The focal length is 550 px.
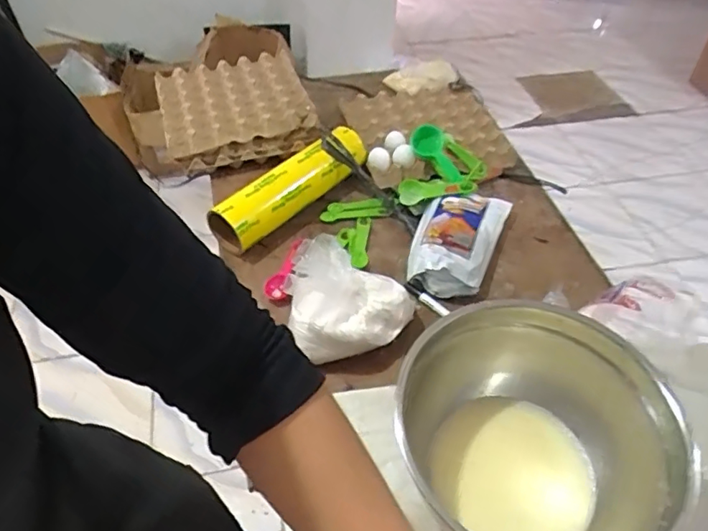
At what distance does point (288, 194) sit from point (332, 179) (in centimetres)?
8.2

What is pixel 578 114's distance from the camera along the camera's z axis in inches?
99.52

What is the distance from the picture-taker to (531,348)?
0.59 metres

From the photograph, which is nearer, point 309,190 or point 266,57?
point 309,190

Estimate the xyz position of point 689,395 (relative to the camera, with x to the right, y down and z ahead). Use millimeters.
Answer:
(396, 154, 653)

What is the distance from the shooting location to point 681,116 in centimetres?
248.9

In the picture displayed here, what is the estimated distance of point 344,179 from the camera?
1.00 metres

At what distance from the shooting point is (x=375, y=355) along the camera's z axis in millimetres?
791

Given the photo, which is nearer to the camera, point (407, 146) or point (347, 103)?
point (407, 146)

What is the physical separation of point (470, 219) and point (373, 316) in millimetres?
270

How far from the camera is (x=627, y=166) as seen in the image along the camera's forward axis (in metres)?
2.14

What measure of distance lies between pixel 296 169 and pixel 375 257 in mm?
198

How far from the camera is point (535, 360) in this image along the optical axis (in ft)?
1.94

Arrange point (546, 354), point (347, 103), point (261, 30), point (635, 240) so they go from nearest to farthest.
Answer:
point (546, 354) < point (347, 103) < point (261, 30) < point (635, 240)

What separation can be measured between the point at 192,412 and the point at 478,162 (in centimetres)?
81.8

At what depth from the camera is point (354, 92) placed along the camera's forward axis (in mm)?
1198

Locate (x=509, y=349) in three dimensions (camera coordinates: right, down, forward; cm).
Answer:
(16.8, 9.0, 59.8)

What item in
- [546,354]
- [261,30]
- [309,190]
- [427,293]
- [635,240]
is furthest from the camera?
[635,240]

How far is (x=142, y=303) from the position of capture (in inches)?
11.64

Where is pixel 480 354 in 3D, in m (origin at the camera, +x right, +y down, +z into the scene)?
(0.138, 0.097, 0.603)

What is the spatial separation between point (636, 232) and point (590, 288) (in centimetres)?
112.2

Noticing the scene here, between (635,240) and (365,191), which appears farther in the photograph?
(635,240)

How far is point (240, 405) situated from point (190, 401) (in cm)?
2.9
